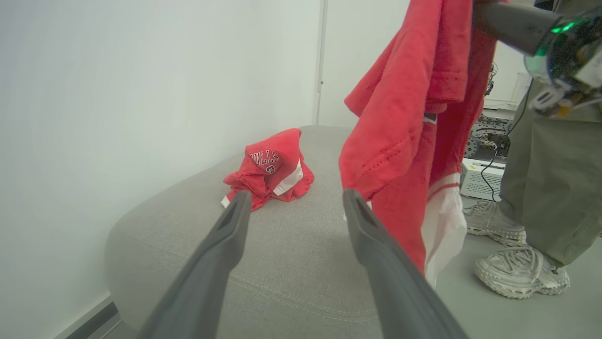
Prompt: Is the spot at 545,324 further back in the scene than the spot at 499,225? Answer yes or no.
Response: No

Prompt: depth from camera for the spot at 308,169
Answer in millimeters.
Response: The spot at 308,169 sits about 475 mm away.

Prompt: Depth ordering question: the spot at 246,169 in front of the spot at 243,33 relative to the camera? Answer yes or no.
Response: Yes

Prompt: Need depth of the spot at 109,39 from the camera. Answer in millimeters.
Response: The spot at 109,39 sits about 441 mm away.

